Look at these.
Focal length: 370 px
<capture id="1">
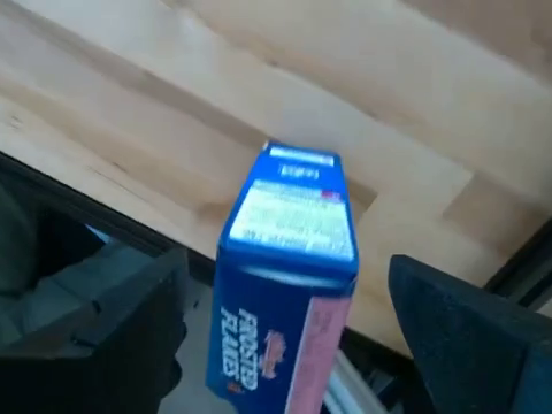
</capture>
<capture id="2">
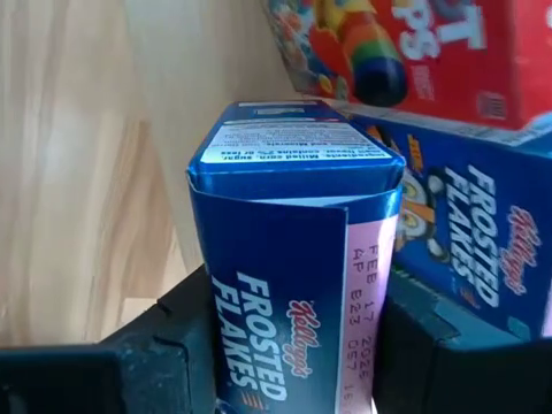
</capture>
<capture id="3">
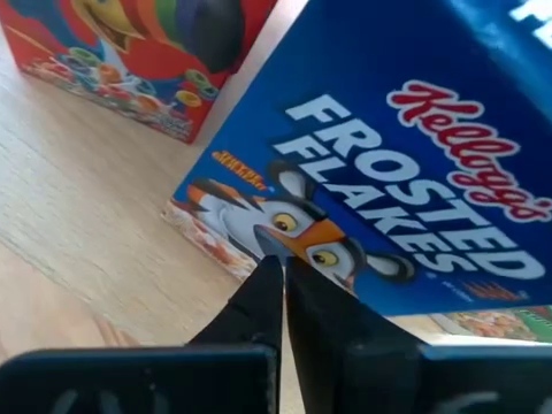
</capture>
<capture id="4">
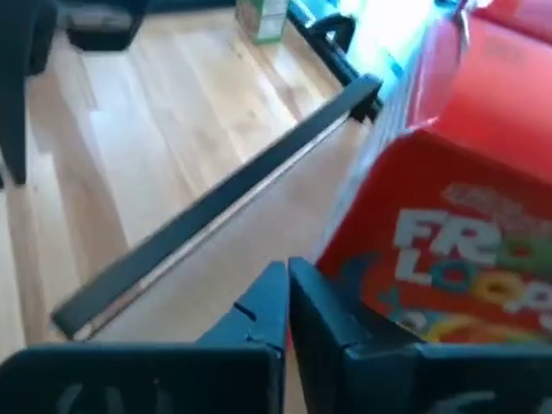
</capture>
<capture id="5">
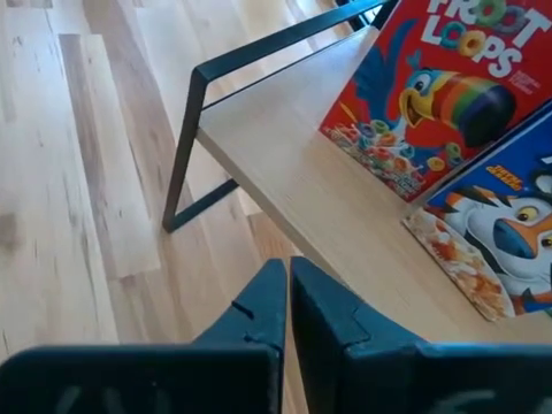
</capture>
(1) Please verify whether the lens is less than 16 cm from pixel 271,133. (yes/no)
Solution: no
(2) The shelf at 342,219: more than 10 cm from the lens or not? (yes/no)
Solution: yes
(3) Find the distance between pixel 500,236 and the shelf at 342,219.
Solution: 7.5 cm
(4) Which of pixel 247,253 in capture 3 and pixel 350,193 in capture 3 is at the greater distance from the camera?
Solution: pixel 247,253 in capture 3
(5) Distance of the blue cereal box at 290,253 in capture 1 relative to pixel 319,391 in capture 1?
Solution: 5.3 cm
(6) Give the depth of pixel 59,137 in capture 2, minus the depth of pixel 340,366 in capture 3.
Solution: 22.1 cm
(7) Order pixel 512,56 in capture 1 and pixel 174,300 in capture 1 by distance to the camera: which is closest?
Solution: pixel 174,300 in capture 1
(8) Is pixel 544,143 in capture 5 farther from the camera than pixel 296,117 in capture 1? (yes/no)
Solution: no
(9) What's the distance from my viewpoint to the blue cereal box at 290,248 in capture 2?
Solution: 6.4 cm
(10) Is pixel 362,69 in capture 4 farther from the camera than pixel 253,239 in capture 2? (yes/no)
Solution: yes
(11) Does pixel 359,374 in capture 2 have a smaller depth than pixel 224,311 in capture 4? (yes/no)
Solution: yes
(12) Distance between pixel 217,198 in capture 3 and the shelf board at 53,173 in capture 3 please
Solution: 7.0 cm
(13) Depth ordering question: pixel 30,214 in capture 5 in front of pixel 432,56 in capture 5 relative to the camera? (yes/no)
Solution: no
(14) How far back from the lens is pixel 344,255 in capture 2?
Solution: 6.4 cm
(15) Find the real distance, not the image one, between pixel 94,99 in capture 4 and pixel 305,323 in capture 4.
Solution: 41.3 cm
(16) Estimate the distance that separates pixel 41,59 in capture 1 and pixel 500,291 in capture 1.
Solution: 30.5 cm
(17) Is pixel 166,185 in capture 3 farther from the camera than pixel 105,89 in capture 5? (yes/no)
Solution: no
